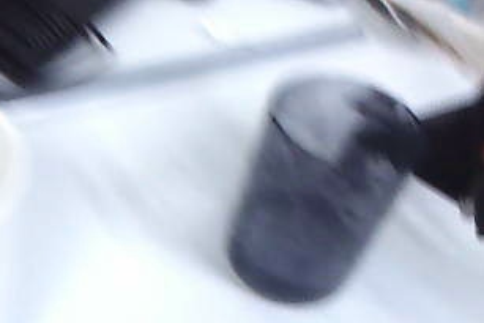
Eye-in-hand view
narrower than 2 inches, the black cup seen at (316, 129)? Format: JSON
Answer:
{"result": false}
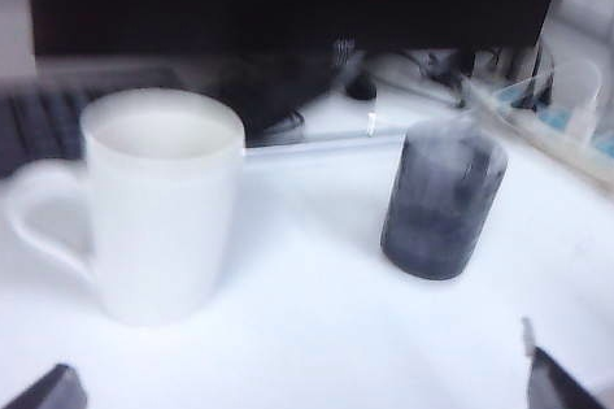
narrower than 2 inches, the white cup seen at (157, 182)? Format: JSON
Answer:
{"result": false}
